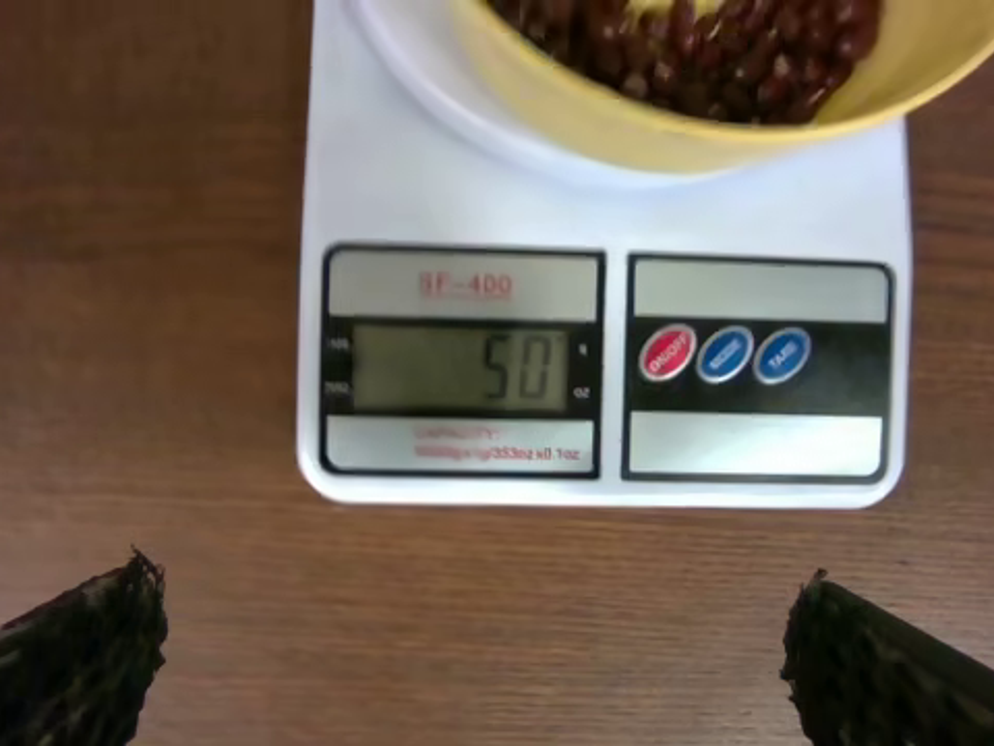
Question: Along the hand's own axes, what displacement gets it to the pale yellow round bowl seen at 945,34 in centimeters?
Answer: The pale yellow round bowl seen at 945,34 is 8.5 cm right, 7.5 cm up and 6.7 cm forward.

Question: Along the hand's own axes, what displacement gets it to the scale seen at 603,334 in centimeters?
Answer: The scale seen at 603,334 is 2.9 cm right, 0.8 cm up and 8.2 cm forward.

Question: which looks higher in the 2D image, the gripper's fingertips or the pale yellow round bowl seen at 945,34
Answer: In the 2D image, the pale yellow round bowl seen at 945,34 appears higher than the gripper's fingertips.

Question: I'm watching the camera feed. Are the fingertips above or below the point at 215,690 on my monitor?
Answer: In the picture, the fingertips are above the point at 215,690.

